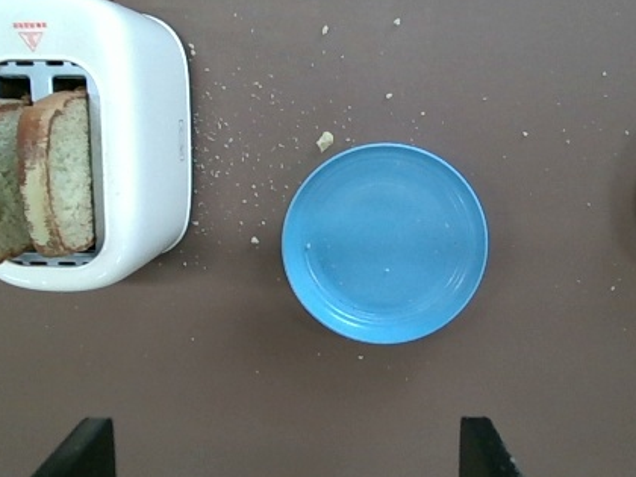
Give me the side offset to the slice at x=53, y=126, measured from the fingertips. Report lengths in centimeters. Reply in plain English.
Laterally, the slice at x=53, y=126 lies away from the gripper tips by 16.1 centimeters to the left.
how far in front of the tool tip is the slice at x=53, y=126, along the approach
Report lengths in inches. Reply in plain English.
In the gripper's forward direction, the gap from the tips to the slice at x=53, y=126 measures 8.3 inches.
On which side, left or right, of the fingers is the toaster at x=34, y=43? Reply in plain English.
The toaster at x=34, y=43 lies to the gripper's left.
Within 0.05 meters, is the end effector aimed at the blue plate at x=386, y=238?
no
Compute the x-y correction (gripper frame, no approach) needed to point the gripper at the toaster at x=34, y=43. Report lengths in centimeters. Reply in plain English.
The alignment correction needed for the toaster at x=34, y=43 in gripper coordinates is 19.5 centimeters to the left and 15.6 centimeters up.
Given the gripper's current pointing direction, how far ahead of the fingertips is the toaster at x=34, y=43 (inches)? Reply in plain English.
The approach-axis offset between the TCP and the toaster at x=34, y=43 is 10.2 inches.
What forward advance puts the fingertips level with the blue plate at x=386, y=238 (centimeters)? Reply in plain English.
The approach-axis offset between the TCP and the blue plate at x=386, y=238 is 41.8 centimeters.
